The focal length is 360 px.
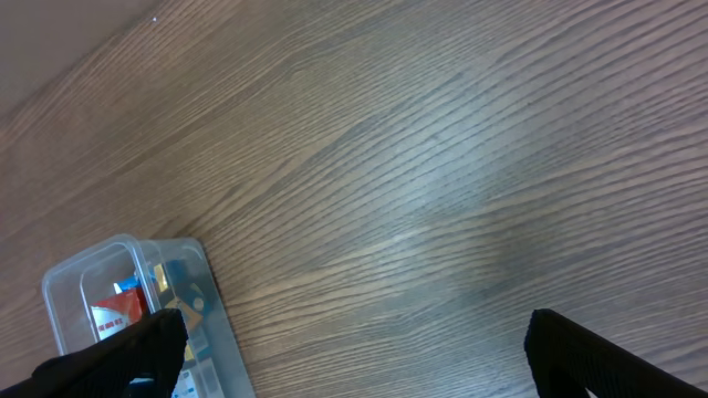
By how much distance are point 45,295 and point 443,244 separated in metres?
0.408

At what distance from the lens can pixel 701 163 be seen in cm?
28.4

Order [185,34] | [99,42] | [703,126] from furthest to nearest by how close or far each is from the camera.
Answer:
1. [99,42]
2. [185,34]
3. [703,126]

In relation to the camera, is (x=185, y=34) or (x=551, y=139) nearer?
(x=551, y=139)

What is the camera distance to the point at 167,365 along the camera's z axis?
87mm

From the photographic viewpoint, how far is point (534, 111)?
0.319m

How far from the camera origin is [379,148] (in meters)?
0.362

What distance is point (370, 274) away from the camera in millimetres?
366

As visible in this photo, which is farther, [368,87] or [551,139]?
[368,87]

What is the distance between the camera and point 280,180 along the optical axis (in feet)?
1.297

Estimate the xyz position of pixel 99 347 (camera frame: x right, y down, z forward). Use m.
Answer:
(-0.049, 0.029, 0.069)

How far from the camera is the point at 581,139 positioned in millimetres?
309

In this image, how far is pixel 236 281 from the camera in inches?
16.24

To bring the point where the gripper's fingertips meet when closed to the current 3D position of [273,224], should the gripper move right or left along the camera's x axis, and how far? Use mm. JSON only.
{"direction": "left", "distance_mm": 85}

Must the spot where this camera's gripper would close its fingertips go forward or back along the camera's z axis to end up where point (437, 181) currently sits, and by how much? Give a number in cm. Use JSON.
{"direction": "forward", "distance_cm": 25.0}

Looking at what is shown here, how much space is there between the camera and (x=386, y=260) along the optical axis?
360mm

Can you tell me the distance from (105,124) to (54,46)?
11.4 centimetres

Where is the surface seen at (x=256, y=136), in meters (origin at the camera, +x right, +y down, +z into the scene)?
(-0.107, -0.069, 0.404)

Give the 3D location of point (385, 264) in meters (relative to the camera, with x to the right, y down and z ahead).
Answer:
(0.035, 0.067, 0.361)

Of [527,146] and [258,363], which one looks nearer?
[527,146]

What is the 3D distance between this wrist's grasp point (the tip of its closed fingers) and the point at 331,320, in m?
0.299

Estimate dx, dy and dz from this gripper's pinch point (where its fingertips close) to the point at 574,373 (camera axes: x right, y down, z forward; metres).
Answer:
(0.048, 0.002, -0.019)

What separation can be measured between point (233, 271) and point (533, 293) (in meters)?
0.313

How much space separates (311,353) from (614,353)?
1.176 ft

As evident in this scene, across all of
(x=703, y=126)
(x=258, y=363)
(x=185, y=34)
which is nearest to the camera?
(x=703, y=126)

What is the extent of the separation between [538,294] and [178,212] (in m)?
0.401

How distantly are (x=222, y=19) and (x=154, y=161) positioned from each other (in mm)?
193
